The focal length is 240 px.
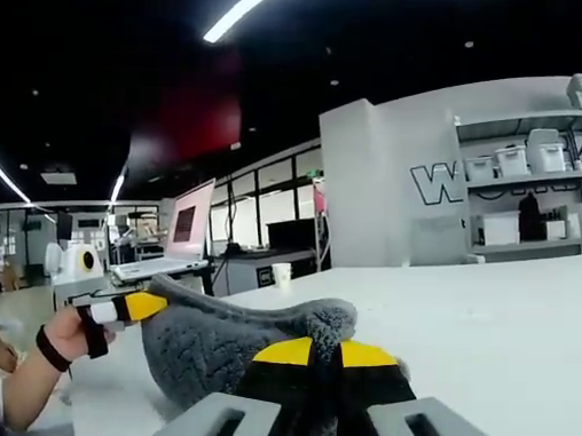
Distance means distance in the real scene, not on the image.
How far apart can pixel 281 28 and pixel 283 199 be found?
10.072ft

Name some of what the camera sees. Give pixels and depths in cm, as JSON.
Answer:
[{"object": "open laptop", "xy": [175, 244], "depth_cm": 80.2}]

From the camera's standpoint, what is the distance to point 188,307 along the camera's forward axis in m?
0.203

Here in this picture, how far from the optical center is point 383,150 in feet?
8.797

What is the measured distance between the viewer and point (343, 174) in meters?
2.868

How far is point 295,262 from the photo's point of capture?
273.8cm

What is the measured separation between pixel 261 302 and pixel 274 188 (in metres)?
4.040

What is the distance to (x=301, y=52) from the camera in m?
2.059

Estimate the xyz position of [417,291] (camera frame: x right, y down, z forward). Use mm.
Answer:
(356, 209, 597)

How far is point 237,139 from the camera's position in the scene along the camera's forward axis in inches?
23.92

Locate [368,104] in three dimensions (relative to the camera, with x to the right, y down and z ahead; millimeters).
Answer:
(934, -1448, 2700)

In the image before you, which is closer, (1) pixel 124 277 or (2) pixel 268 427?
(2) pixel 268 427

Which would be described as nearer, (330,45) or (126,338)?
(126,338)

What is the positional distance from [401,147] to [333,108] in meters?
1.064

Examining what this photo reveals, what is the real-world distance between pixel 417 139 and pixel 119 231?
611.5cm

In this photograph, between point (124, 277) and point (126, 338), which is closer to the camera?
point (126, 338)

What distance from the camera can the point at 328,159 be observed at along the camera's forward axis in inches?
118.25

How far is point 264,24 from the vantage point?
65.63 inches
